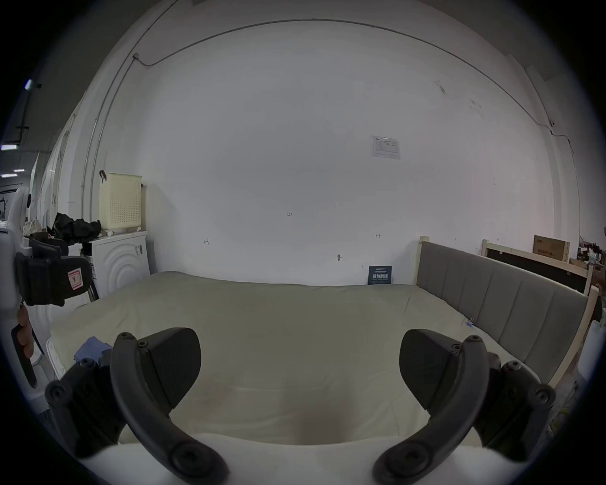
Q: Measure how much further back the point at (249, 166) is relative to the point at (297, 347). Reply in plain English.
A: 584mm more distance.
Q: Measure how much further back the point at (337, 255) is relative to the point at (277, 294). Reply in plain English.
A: 190mm more distance.
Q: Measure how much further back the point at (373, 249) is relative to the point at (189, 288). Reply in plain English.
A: 212mm more distance.
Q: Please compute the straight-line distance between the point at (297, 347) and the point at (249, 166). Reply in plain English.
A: Around 1126mm, point to point.
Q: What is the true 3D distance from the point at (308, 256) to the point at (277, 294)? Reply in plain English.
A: Close to 343mm.
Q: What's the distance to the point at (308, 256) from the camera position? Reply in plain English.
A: Approximately 1210mm.
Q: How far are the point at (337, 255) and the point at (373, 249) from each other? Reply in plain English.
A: Roughly 259mm.
